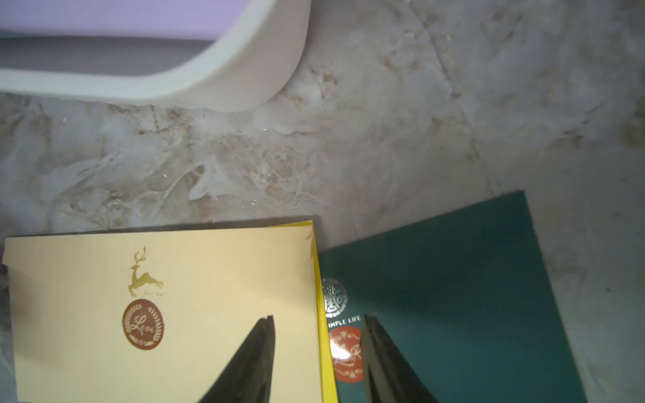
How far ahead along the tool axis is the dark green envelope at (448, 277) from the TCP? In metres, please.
0.029
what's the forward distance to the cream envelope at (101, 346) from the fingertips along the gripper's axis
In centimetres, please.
3.4
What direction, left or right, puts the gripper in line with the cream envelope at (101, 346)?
left
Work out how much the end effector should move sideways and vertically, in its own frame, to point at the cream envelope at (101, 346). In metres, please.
0.151 to the left; 0.068 down
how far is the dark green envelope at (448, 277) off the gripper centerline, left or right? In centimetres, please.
6.9 to the right
